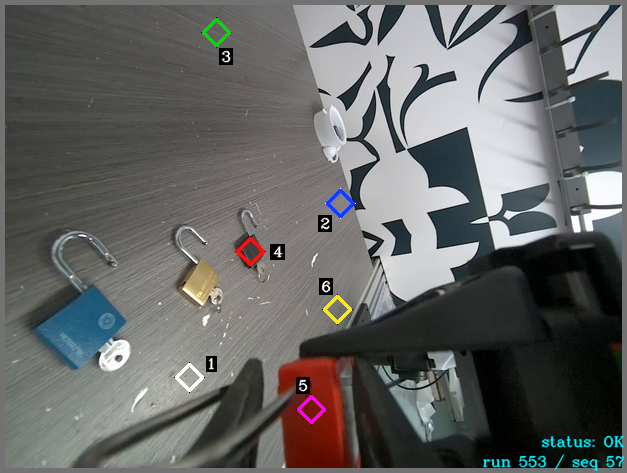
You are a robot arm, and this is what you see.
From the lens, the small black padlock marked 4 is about 31.6 cm away.
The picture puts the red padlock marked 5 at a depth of 8.5 cm.
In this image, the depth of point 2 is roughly 62.4 cm.
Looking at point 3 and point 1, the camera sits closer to point 1.
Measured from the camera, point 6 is 50.3 cm away.
